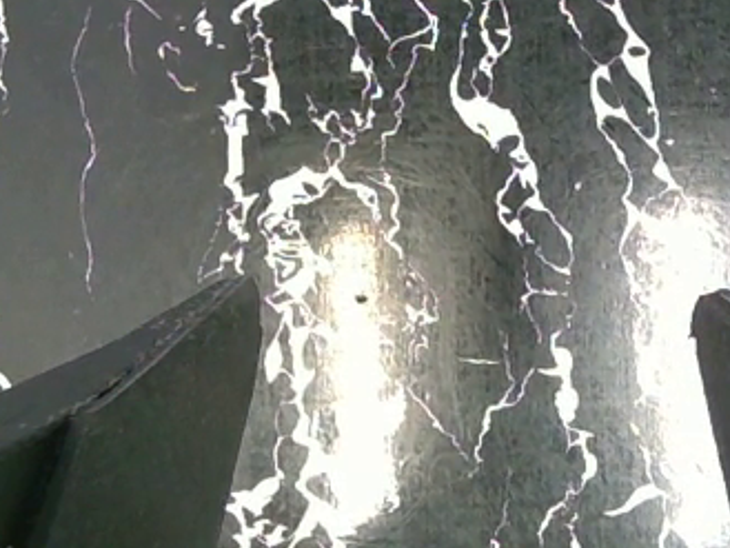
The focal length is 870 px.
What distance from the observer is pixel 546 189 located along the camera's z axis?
0.330 meters

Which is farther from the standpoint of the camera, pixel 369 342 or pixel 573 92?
pixel 369 342

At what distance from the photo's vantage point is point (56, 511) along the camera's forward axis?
0.270 ft

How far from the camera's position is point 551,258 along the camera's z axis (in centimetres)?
33.1

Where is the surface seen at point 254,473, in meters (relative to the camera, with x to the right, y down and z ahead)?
(-0.042, 0.078, 0.358)

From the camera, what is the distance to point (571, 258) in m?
0.330

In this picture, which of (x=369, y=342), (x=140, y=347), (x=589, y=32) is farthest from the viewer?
(x=369, y=342)

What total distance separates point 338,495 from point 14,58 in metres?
0.218

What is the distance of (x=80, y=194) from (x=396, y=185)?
127mm

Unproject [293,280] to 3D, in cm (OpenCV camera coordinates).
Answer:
(-2.7, 0.2, 35.0)

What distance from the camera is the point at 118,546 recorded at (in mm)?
97

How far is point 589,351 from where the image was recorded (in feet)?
1.085

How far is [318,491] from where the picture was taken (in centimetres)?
35.4

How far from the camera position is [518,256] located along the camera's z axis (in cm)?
33.3

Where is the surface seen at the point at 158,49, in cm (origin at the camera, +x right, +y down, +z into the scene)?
(-8.2, -9.0, 35.4)

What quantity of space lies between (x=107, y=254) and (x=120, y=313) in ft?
0.080

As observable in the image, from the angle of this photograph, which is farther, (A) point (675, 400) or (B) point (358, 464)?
(B) point (358, 464)

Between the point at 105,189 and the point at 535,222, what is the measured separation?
0.172m

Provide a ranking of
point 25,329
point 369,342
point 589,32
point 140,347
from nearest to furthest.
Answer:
point 140,347, point 589,32, point 369,342, point 25,329

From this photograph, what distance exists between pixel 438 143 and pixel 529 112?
38 mm

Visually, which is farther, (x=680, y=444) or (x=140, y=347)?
(x=680, y=444)

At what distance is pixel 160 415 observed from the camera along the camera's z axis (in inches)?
4.21

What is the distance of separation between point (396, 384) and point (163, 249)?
0.107 metres
